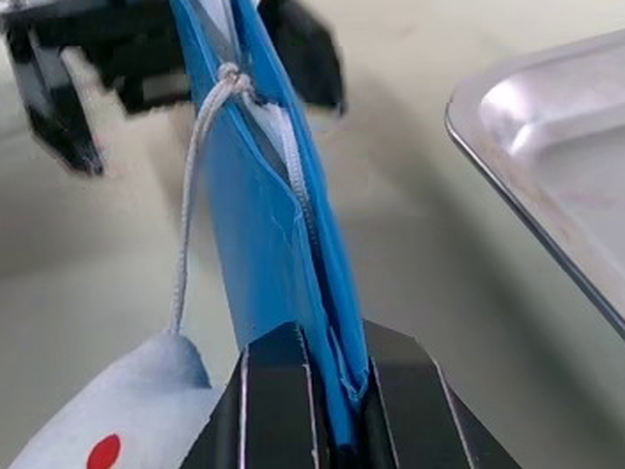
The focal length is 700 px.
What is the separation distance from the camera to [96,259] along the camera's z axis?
10.24 inches

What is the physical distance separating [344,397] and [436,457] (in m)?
0.013

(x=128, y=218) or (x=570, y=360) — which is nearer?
(x=570, y=360)

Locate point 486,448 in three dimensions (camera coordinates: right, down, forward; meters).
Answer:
(0.017, 0.021, 0.068)

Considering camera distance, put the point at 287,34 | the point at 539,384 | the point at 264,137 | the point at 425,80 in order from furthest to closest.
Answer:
the point at 425,80 > the point at 287,34 > the point at 539,384 > the point at 264,137

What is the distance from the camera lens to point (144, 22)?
254 millimetres

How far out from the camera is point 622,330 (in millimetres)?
181

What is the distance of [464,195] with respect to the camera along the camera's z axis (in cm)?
26.0

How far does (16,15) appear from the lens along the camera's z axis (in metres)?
0.241

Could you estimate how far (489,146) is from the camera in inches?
9.86

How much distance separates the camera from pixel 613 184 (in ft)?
0.853

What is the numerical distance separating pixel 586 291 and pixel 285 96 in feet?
0.368

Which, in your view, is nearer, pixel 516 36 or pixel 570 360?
pixel 570 360

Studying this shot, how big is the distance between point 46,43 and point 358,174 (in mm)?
125

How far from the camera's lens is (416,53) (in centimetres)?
35.8

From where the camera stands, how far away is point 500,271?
0.227 metres

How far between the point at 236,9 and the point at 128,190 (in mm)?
153

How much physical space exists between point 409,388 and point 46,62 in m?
0.208

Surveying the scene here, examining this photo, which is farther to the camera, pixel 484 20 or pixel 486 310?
pixel 484 20

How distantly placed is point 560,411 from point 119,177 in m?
0.207

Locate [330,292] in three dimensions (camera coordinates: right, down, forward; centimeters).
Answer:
(0.2, 0.7, 8.5)

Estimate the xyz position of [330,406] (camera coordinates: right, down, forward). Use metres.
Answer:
(0.002, 0.019, 0.074)

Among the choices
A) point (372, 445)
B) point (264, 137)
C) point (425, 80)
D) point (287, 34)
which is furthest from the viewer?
point (425, 80)
